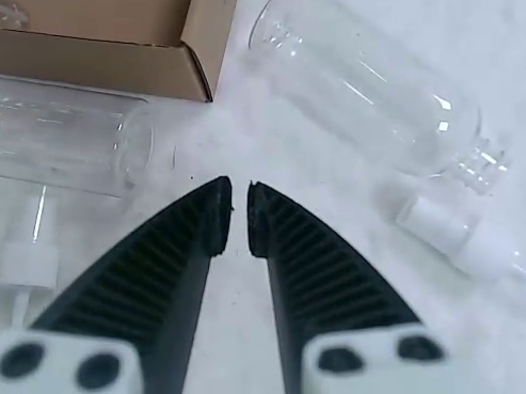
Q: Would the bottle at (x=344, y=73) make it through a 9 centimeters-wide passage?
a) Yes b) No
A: a
